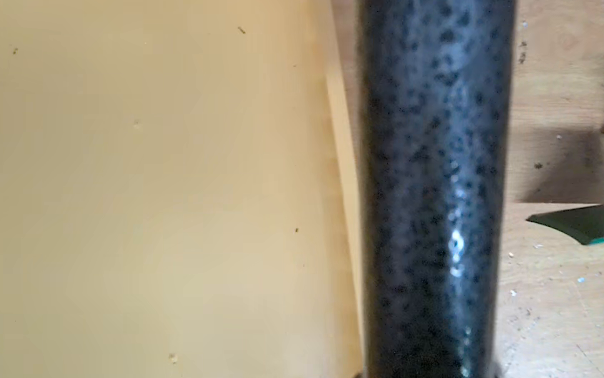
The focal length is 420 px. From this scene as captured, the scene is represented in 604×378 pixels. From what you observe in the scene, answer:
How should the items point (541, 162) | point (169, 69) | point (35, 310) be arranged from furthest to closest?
point (35, 310)
point (169, 69)
point (541, 162)

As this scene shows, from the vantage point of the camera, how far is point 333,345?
0.272 metres

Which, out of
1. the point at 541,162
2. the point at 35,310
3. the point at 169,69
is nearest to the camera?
the point at 541,162

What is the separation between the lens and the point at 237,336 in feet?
0.921

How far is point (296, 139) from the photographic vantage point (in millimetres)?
261

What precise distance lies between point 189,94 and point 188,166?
0.130 feet

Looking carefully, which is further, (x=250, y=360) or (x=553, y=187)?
(x=250, y=360)

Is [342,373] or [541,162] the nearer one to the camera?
[541,162]

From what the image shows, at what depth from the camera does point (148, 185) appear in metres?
0.278

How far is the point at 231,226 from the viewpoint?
0.897 ft

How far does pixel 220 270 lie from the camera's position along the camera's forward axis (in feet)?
0.911

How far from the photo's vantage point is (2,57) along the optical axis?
28.2cm

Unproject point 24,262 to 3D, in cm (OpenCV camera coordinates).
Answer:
(-15.0, 3.7, 29.4)

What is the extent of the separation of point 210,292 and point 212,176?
0.065 m

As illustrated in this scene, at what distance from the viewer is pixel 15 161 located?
28.8cm

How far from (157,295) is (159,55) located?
13.2 cm

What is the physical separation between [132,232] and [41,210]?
5.0cm

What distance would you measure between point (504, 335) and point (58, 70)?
1.001 feet

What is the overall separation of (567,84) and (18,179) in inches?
12.98

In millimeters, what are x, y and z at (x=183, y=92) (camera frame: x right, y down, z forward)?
(-65, -53, 269)

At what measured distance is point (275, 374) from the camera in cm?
28.0

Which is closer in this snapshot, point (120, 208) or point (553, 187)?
point (553, 187)

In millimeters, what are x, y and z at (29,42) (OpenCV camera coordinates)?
(-145, -78, 279)
